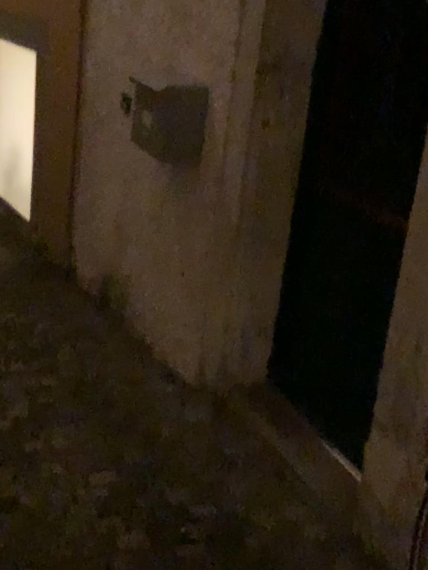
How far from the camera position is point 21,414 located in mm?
3204

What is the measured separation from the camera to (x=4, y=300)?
4662 mm

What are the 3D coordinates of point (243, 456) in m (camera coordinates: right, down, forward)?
(0.10, 0.57, 2.98)

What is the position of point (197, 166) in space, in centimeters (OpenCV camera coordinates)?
(-6, -44, 336)

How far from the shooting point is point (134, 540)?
2408 millimetres

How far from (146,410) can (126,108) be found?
1.17m

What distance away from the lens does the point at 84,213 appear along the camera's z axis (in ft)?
16.1

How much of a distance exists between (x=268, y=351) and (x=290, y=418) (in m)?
0.32

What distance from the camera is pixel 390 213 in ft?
8.53

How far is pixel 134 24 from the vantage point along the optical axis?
4066 mm

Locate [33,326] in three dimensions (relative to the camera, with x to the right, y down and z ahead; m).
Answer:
(-0.87, 0.20, 4.26)

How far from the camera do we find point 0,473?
2739mm

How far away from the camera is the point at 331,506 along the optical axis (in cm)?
265

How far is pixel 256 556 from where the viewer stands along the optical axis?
7.78ft
